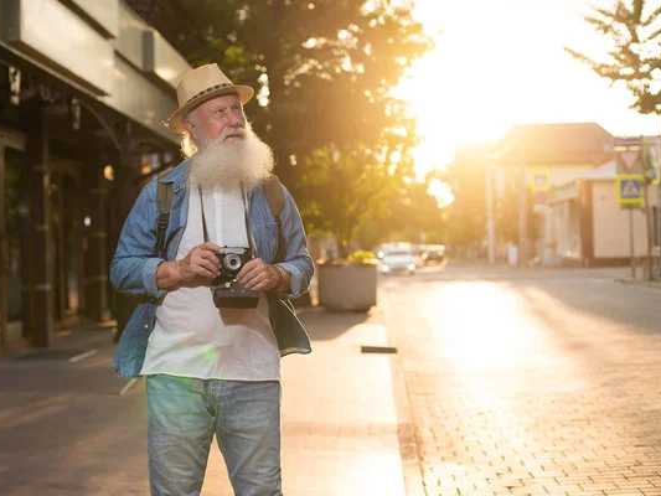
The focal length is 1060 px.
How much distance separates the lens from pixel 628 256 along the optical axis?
5047 cm

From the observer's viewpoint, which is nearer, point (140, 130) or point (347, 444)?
point (347, 444)

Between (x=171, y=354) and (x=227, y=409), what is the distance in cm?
25

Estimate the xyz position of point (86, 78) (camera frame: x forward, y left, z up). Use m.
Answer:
(10.20, 2.35, 1.63)

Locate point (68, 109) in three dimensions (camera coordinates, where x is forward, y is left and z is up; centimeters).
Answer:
(1283, 317, 168)

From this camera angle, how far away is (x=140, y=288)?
3335mm

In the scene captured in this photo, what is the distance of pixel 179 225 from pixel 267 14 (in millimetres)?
17469

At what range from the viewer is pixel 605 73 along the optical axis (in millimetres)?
23648

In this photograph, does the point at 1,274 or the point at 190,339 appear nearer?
the point at 190,339

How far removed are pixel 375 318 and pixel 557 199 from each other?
1680 inches

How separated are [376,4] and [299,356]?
10216 millimetres

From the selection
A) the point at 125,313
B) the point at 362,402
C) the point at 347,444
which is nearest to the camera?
the point at 347,444

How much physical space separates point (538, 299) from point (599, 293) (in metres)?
2.44

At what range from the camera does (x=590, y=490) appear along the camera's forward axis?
557 centimetres

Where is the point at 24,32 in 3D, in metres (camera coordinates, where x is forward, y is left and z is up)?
(8.24, 2.38, 1.67)

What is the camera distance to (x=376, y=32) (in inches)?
806

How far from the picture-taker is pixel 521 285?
3035 cm

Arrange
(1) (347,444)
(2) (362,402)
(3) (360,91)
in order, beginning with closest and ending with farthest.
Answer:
1. (1) (347,444)
2. (2) (362,402)
3. (3) (360,91)

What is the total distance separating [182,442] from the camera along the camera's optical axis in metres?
3.29

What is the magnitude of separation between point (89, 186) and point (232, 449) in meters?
14.9

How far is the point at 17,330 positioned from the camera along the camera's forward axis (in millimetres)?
13395

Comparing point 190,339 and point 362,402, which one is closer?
point 190,339

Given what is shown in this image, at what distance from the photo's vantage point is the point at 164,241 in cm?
340
